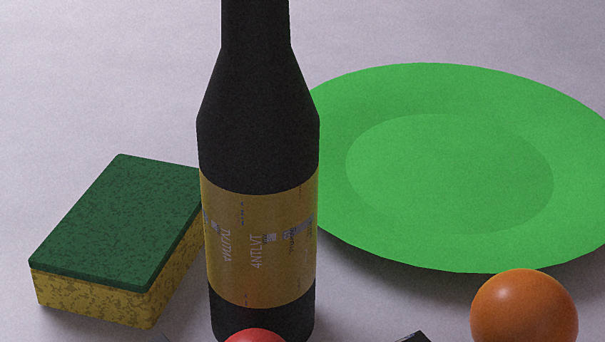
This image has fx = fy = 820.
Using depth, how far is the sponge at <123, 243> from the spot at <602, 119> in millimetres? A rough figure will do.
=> 370 millimetres
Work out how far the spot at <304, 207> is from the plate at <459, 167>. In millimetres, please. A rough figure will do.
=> 224 millimetres
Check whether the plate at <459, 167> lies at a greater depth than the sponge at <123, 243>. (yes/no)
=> yes
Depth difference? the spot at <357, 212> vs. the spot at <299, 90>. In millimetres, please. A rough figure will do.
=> 169 millimetres
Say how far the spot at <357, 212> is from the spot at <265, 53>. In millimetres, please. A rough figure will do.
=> 209 millimetres
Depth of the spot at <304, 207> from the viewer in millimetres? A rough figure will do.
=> 407 millimetres
